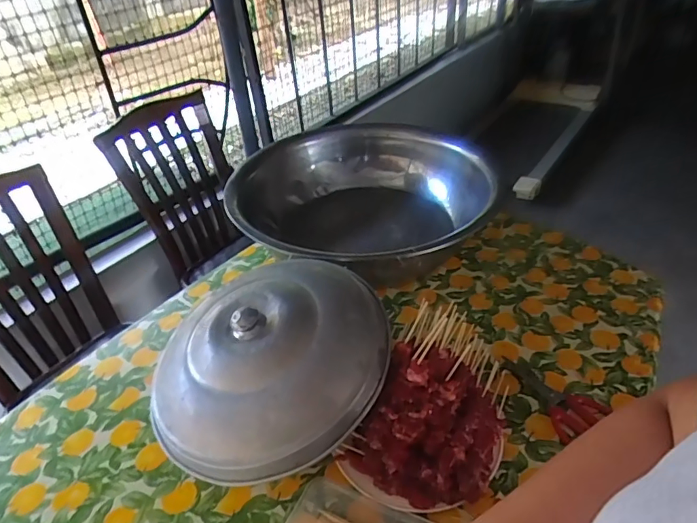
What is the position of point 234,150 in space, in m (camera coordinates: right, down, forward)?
(-0.554, -0.537, 2.355)

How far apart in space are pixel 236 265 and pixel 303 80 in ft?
4.777

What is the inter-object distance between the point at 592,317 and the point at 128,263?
1.342 m

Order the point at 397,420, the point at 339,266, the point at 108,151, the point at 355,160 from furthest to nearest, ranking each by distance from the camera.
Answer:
the point at 108,151 → the point at 355,160 → the point at 339,266 → the point at 397,420

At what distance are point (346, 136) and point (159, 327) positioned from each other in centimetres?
72.4

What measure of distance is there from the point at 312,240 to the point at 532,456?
0.708m

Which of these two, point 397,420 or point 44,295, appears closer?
point 397,420

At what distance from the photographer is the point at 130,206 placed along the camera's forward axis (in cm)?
163.9

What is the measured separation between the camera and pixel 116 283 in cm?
155.2

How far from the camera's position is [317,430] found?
2.021 ft

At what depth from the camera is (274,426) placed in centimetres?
60.3

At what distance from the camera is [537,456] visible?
2.351ft

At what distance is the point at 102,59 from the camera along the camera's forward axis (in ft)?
4.705

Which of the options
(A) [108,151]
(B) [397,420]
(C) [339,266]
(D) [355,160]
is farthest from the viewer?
(A) [108,151]

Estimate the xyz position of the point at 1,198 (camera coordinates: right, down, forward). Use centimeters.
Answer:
(-85.6, -15.5, 120.2)

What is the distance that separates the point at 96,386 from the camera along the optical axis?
872mm

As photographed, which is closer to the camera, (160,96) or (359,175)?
(359,175)

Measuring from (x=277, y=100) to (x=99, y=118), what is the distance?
929mm

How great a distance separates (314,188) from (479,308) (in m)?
0.591

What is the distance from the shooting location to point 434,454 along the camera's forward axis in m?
0.646

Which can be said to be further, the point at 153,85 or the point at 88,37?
the point at 153,85

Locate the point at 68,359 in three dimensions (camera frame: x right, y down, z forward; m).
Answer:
(-0.785, 0.276, 1.366)

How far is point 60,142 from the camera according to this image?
145.7 cm
